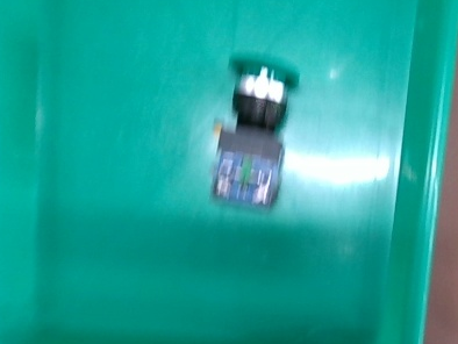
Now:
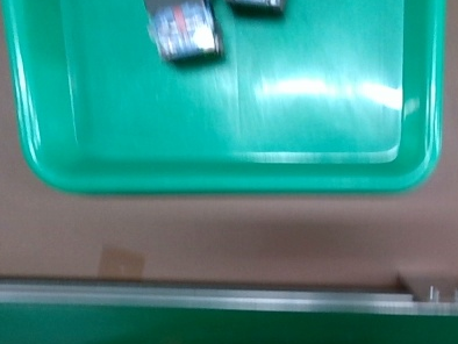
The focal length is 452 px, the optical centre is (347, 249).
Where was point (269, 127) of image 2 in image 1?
[247, 310]
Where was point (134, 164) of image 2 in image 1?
[97, 340]
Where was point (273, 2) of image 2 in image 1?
[265, 203]
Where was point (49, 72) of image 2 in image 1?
[15, 242]
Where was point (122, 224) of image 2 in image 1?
out of view
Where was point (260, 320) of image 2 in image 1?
out of view
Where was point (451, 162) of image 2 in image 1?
out of view
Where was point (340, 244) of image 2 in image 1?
out of view
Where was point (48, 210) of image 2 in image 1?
out of view
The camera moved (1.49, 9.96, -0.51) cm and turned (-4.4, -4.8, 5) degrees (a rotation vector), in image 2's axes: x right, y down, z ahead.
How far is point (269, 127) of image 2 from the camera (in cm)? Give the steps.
In image 1: (247, 310)
Lens distortion: small
Without the rotation = (247, 310) rotated by (4.4, 4.8, -5) degrees = (291, 281)
Shift in y = 281 − 127 = 154 px
Pixels from centre = 281 − 249 = 32 px
Depth = (focal length × move down − pixels from centre × move ahead) ÷ shift = (452 × 9.96 − 32 × (-0.51)) ÷ 154 = (4501.92 − (-16.32)) ÷ 154 = 4518.24 ÷ 154 = 29.3 cm
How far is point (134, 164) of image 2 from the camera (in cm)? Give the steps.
In image 1: (97, 340)
Lens distortion: small
Without the rotation = (97, 340) rotated by (4.4, 4.8, -5) degrees = (154, 320)
Shift in y = 320 − 164 = 156 px
Pixels from centre = 320 − 249 = 71 px
Depth = (focal length × move down − pixels from centre × move ahead) ÷ shift = (452 × 9.96 − 71 × (-0.51)) ÷ 156 = (4501.92 − (-36.21)) ÷ 156 = 4538.13 ÷ 156 = 29.1 cm
